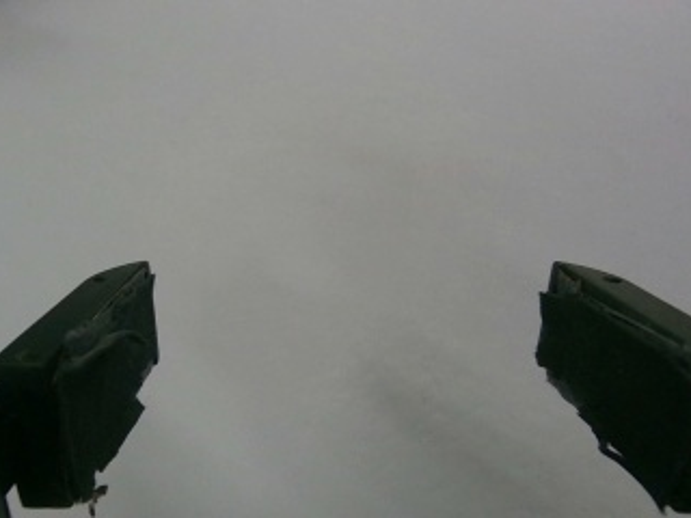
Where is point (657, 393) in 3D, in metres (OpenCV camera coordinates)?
(0.044, 0.019, 0.071)

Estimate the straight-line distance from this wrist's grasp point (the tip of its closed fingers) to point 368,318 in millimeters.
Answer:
54

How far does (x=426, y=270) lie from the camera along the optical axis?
0.172 meters

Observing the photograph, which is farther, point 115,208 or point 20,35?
point 20,35

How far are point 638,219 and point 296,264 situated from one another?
0.123 metres

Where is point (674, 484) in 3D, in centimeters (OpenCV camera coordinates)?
(4.6, 3.1, 6.9)

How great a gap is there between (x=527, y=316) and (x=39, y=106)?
0.873ft

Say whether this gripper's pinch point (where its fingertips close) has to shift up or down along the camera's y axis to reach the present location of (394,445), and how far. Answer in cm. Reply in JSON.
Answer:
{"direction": "down", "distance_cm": 4.8}

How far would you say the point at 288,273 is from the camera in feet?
0.581

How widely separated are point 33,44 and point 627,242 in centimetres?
34.0

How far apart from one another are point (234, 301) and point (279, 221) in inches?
1.52

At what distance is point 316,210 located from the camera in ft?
0.628

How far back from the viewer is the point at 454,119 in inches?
8.26

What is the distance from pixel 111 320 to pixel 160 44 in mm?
243

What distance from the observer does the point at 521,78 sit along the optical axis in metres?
0.219

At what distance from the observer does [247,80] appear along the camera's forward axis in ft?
0.785

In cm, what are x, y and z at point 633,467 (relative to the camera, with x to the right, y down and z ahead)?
(4.5, 3.2, 7.7)

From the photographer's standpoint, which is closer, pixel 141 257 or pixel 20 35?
pixel 141 257

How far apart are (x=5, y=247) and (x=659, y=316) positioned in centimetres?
23.5

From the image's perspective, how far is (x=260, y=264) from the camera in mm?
180

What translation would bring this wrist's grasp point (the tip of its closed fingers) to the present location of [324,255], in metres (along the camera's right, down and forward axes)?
(-0.007, -0.010, 0.067)

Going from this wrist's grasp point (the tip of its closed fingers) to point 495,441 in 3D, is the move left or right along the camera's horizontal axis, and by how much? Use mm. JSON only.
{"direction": "right", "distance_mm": 44}

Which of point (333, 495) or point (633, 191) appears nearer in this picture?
point (333, 495)

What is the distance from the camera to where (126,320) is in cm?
8.0

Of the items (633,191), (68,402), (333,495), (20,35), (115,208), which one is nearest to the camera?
(68,402)

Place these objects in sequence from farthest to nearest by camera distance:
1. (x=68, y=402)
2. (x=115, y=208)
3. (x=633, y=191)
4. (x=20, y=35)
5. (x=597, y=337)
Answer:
1. (x=20, y=35)
2. (x=115, y=208)
3. (x=633, y=191)
4. (x=597, y=337)
5. (x=68, y=402)

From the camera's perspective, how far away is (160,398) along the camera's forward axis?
0.156 m
